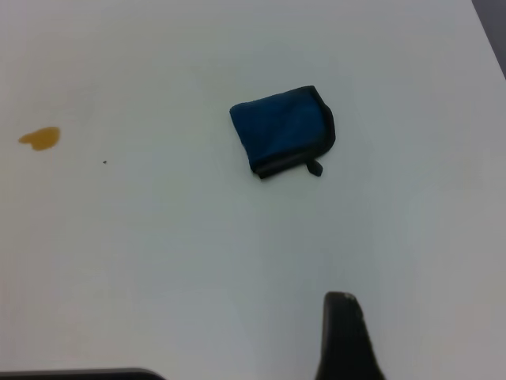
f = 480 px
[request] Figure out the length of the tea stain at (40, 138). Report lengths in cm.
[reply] 4.4 cm
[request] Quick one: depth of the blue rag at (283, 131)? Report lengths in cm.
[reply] 57.1 cm
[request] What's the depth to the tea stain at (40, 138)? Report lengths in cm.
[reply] 60.5 cm
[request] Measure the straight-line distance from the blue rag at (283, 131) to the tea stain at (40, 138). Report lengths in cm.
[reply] 30.3 cm
